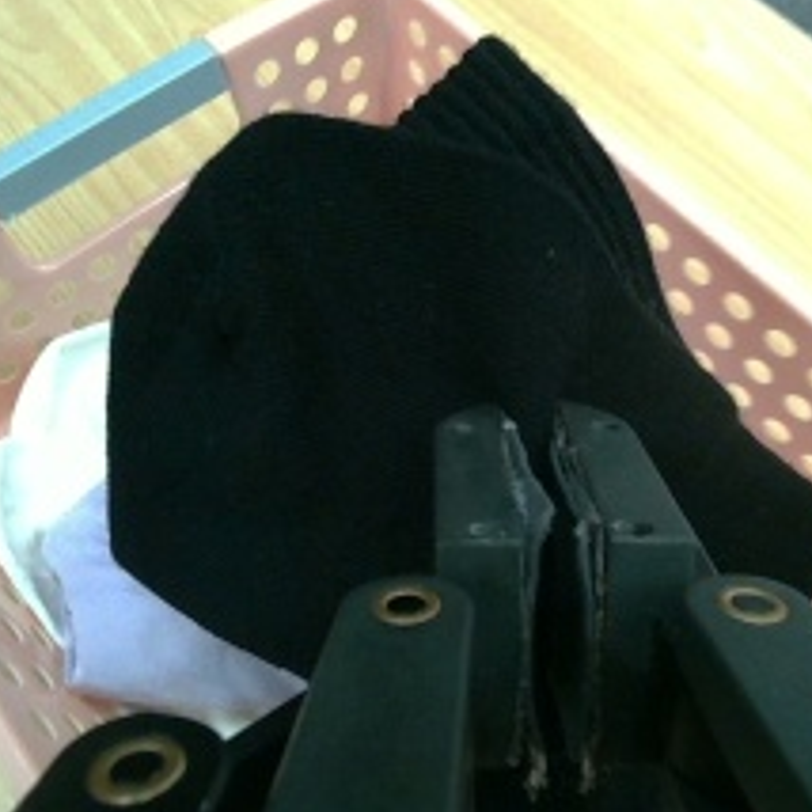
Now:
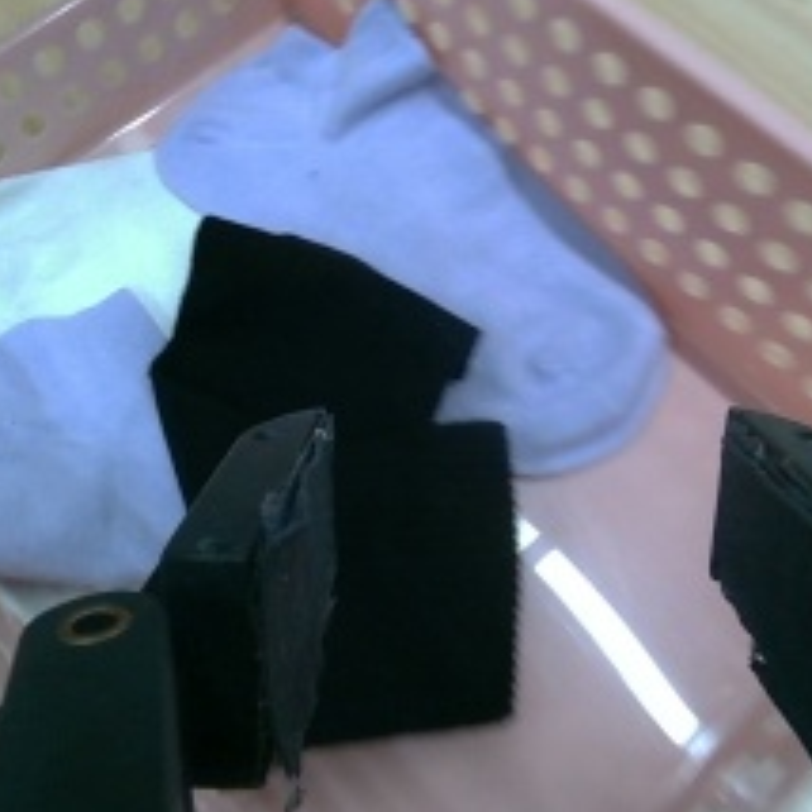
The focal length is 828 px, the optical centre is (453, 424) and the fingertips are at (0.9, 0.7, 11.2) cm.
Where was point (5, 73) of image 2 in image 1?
[142, 229]
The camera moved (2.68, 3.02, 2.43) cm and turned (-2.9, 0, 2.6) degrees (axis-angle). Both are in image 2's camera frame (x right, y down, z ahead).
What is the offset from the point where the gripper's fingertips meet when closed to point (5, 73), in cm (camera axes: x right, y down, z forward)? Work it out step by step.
Match in image 1: (142, 229)
Lens distortion: small
Without the rotation = (142, 229) rotated by (2.9, 0, -2.6) degrees = (128, 199)
Parallax in y = 199 - 73 = 126 px
Pixels from centre = 199 - 424 = -225 px
Depth = (focal length × move down - pixels from centre × move ahead) / parallax = (828 × 3.02 - (-225) × 2.43) / 126 = (2500.56 - (-546.75)) / 126 = 3047.31 / 126 = 24.2 cm
Right of the camera ≈ -13.2 cm
Down from the camera ≈ -10.4 cm
Offset = (right, down, depth) - fingertips = (-13.2, -10.4, 24.2) - (0.9, 0.7, 11.2) = (-14.1, -11.1, 13.0) cm
Between the fingers? no
